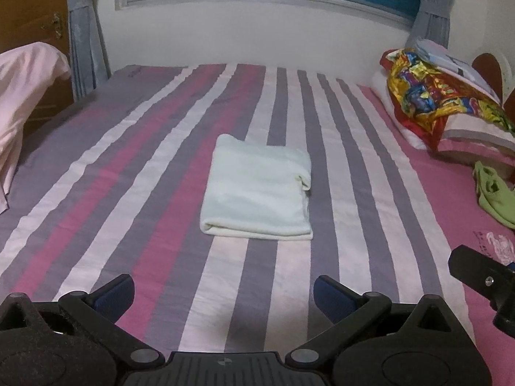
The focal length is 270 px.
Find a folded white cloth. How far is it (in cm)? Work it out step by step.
Location: (256, 193)
Edges: (207, 183), (308, 191)
Span in pixels = √((308 - 207)² + (191 - 183)²) = 101 px
Real span ≈ 19.2 cm
Distance from the camera = focal length × real span / span in pixels = 270 × 19.2 / 101 = 51.3 cm
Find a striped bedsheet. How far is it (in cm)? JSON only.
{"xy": [137, 164], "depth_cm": 59.8}
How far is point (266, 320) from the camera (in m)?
0.332
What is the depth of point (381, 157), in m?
0.648
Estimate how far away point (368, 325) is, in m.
0.073
